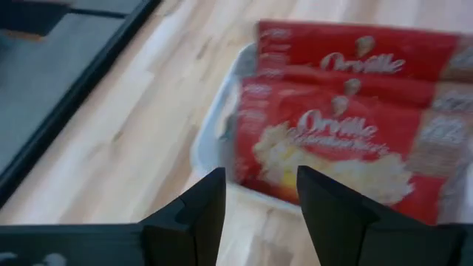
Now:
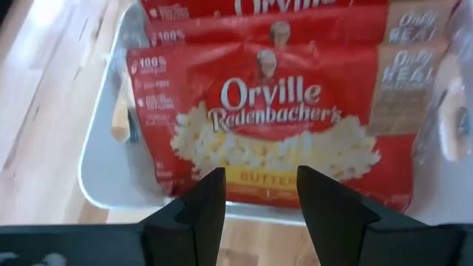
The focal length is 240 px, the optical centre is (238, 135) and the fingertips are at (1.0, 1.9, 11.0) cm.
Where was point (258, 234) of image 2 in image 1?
[297, 233]
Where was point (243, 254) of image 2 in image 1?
[281, 249]
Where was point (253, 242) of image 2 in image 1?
[292, 240]
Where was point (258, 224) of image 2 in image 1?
[299, 227]
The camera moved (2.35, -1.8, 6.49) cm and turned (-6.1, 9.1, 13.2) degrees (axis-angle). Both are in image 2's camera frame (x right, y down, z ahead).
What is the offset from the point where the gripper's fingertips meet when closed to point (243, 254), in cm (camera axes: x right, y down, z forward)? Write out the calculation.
Match in image 1: (281, 249)
Lens distortion: small
Without the rotation = (281, 249) rotated by (6.1, -9.1, -13.2) degrees = (262, 209)
Disparity in y = 209 − 254 = -45 px
Pixels from centre = 209 − 135 = 74 px
Depth = (focal length × move down − pixels from centre × move ahead) / disparity = (240 × (-1.8) − 74 × 6.49) / (-45) = (-432 − 480.26) / (-45) = -912.26 / (-45) = 20.3 cm
Right of the camera = (x − centre x) × depth / focal length = (243 − 238) × 20.3 / 240 = 0.4 cm
Down from the camera = (y − centre y) × depth / focal length = (254 − 135) × 20.3 / 240 = 10.1 cm
From the fingertips = (right, down, depth) − fingertips = (0.4, 10.1, 20.3) − (1.0, 1.9, 11.0) = (-0.6, 8.2, 9.3) cm
Would closing now pinch that exact spot? no
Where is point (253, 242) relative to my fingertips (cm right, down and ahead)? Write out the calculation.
Match in image 1: (292, 240)
Lens distortion: small
Without the rotation = (292, 240) rotated by (6.1, -9.1, -13.2) degrees = (270, 199)
Disparity in y = 199 − 242 = -43 px
Pixels from centre = 199 − 135 = 64 px
Depth = (focal length × move down − pixels from centre × move ahead) / disparity = (240 × (-1.8) − 64 × 6.49) / (-43) = (-432 − 415.36) / (-43) = -847.36 / (-43) = 19.7 cm
Right of the camera = (x − centre x) × depth / focal length = (253 − 238) × 19.7 / 240 = 1.2 cm
Down from the camera = (y − centre y) × depth / focal length = (242 − 135) × 19.7 / 240 = 8.8 cm
From the fingertips = (right, down, depth) − fingertips = (1.2, 8.8, 19.7) − (1.0, 1.9, 11.0) = (0.2, 6.9, 8.7) cm
Would closing now pinch that exact spot? no
